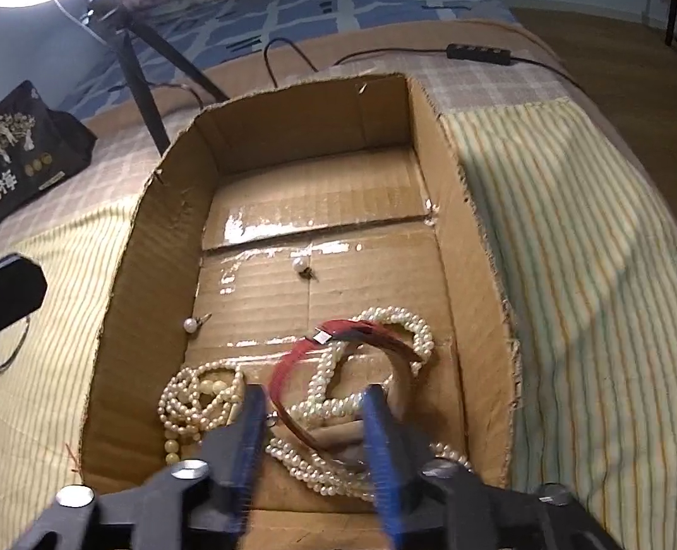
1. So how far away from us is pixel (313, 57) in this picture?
Estimated at 41.8 cm.
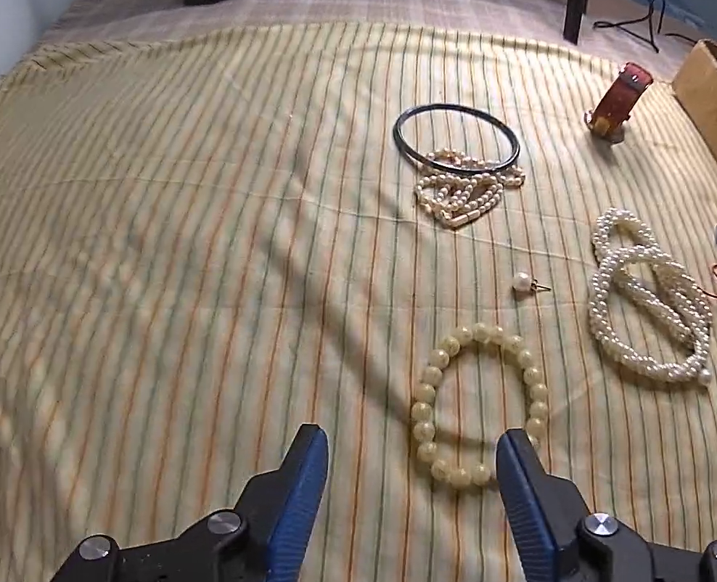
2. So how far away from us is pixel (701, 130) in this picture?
Estimated at 27.4 cm.
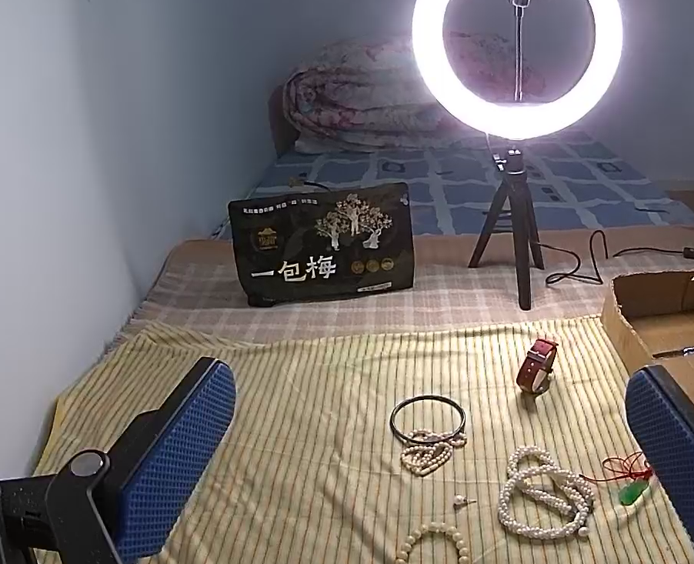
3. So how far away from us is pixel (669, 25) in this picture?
Estimated at 137.3 cm.
